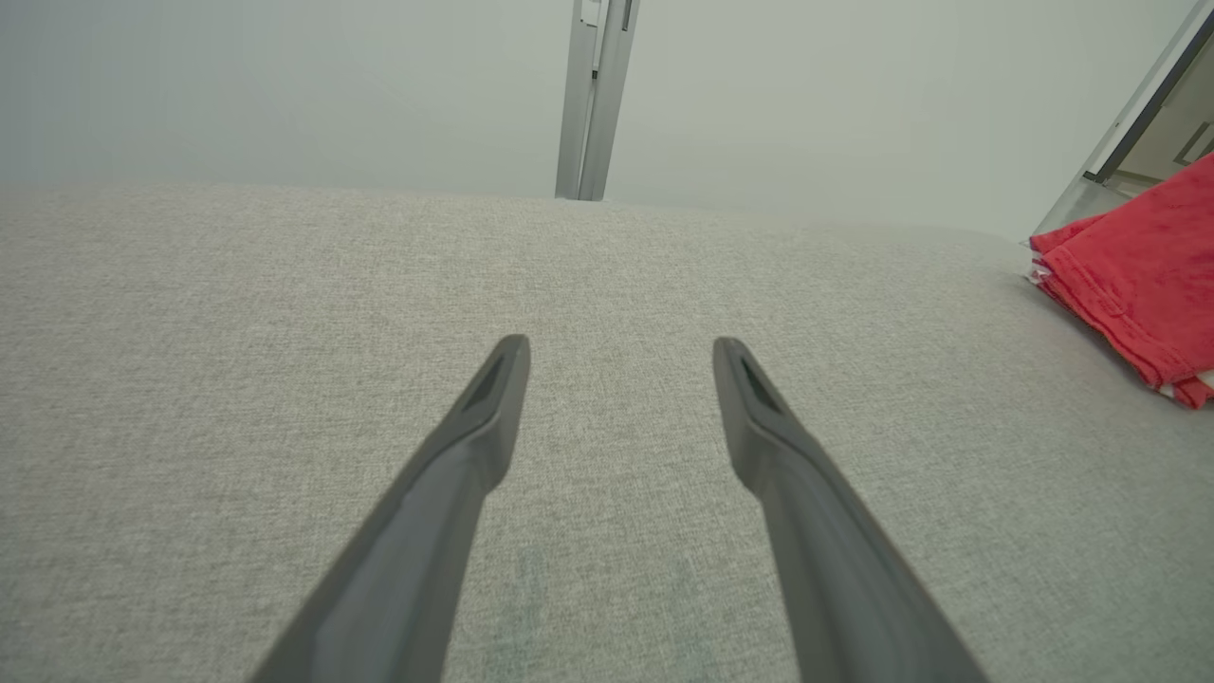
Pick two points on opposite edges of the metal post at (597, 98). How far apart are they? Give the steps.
Real size ≈ 7.6 cm
Endpoints: (565, 93), (620, 102)
Apparent size = √((620 - 565)² + (102 - 93)²) = 56 px
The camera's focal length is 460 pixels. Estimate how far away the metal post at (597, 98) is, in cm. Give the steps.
Depth = focal length × real size / apparent size = 460 × 7.6 / 56 = 62.4 cm
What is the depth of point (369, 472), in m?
0.159
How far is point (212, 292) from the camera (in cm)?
21.5
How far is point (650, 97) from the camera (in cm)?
63.3
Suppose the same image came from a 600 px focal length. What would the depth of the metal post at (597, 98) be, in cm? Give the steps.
Depth = focal length × real size / apparent size = 600 × 7.6 / 56 = 81.4 cm
